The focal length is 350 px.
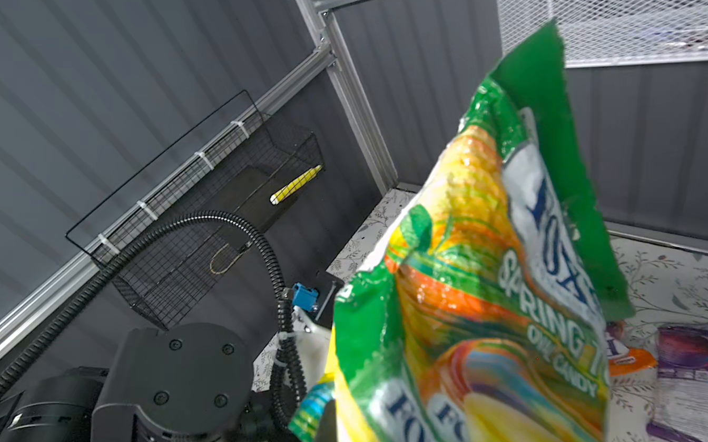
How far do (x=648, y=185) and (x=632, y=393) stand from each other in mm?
306

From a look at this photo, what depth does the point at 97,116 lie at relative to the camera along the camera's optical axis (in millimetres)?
526

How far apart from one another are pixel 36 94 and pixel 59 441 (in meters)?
0.48

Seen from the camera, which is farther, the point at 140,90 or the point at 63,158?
the point at 140,90

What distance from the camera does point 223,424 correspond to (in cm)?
17.2

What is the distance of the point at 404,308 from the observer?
0.08m

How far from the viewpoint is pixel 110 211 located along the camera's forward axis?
1.838 feet

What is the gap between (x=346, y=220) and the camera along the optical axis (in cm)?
94.3

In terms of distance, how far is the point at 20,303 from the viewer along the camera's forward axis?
508mm

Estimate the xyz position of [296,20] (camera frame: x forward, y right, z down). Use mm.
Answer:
(721, -118, -387)

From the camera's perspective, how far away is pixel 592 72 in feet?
1.69

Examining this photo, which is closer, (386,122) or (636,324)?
(636,324)

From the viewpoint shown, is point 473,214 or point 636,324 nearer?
point 473,214

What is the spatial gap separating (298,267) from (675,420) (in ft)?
2.24

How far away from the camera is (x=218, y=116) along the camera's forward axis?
0.65 meters

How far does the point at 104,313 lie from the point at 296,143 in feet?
1.52

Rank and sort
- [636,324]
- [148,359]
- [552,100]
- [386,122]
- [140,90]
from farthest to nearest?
1. [386,122]
2. [140,90]
3. [636,324]
4. [148,359]
5. [552,100]

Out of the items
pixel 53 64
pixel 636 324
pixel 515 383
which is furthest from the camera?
pixel 636 324

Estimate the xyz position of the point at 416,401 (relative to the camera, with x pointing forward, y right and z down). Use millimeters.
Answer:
(71, 12, 34)

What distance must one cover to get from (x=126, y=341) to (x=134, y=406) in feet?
0.11

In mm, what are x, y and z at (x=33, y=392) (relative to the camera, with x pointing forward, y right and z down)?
(217, -198, 99)

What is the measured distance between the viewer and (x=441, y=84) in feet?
2.27

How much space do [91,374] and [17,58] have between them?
0.45 m
